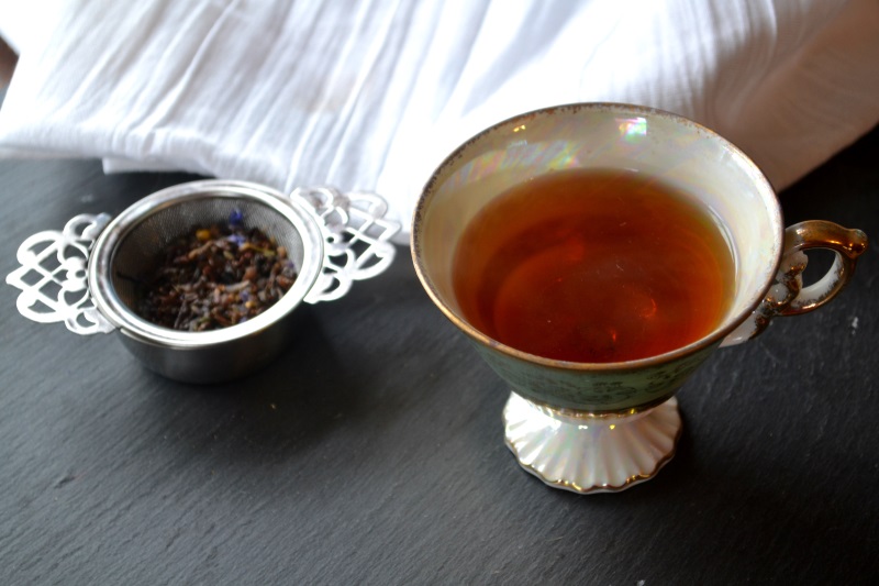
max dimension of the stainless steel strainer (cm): 11.7
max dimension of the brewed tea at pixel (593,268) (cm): 7.4
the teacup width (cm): 9.8
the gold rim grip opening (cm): 8.6
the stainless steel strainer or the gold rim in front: gold rim
